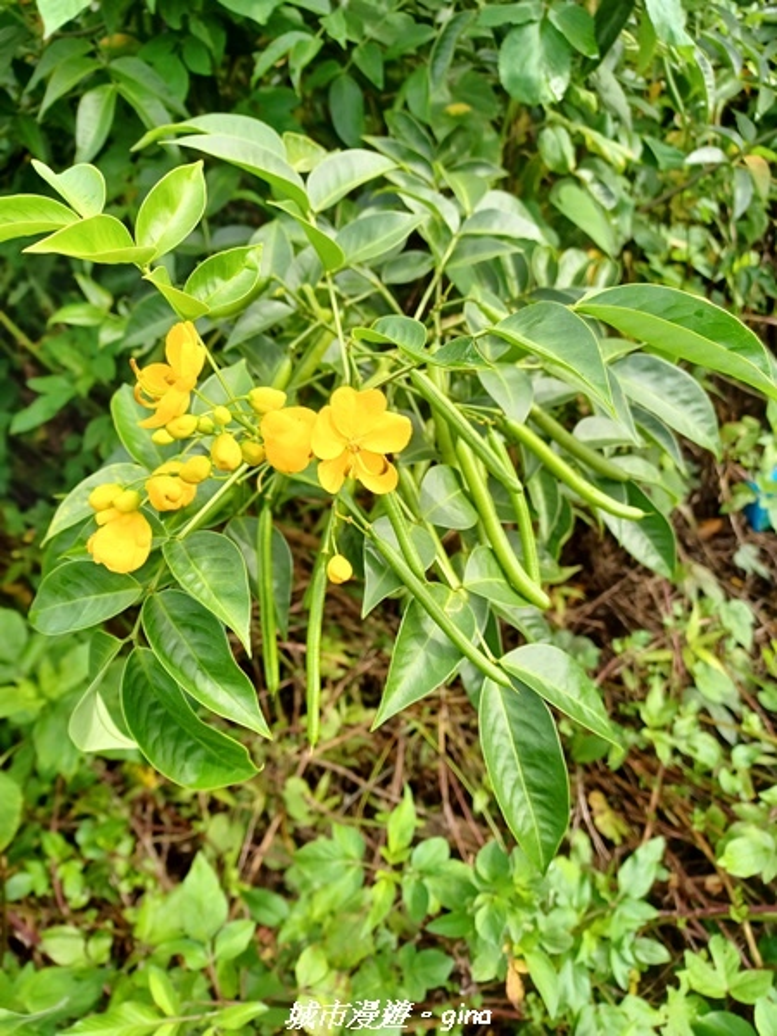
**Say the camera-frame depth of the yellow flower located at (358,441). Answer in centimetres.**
About 35.5 centimetres

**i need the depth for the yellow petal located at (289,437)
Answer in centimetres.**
About 34.7 centimetres

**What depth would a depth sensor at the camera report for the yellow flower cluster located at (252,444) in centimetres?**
About 36.1 centimetres

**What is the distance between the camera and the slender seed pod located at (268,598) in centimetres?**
About 41.7 centimetres

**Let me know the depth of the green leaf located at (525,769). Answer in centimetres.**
About 37.0 centimetres

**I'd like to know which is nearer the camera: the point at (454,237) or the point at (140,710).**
The point at (140,710)

